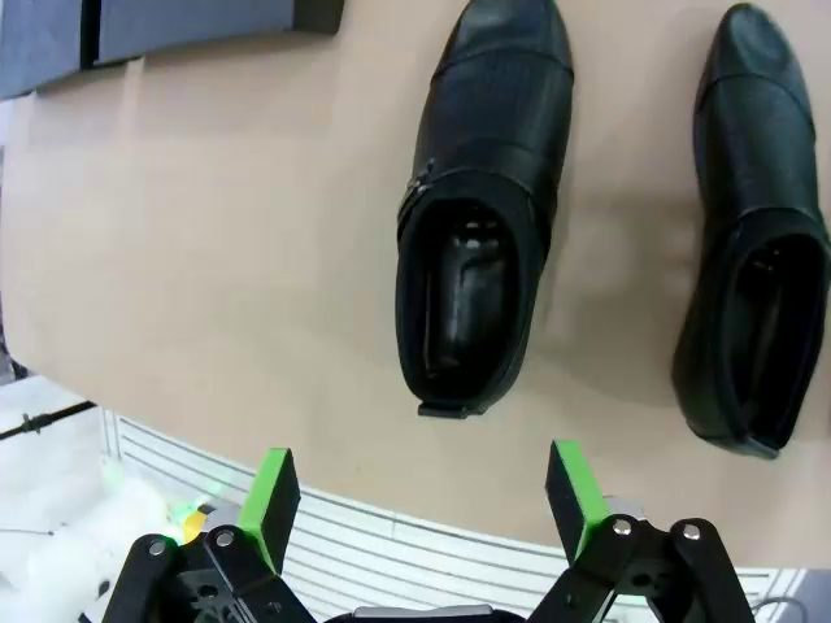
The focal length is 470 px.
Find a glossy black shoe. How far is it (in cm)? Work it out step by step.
Pixel: (477, 208)
Edges: (406, 193), (553, 218)
Apparent size = sqrt((553 - 406)^2 + (218 - 193)^2) = 149 px
Actual size: about 7.5 cm
Depth = focal length * actual size / apparent size = 470 * 7.5 / 149 = 23.7 cm
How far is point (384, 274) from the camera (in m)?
0.323
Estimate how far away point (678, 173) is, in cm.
25.6
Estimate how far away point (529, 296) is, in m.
0.212
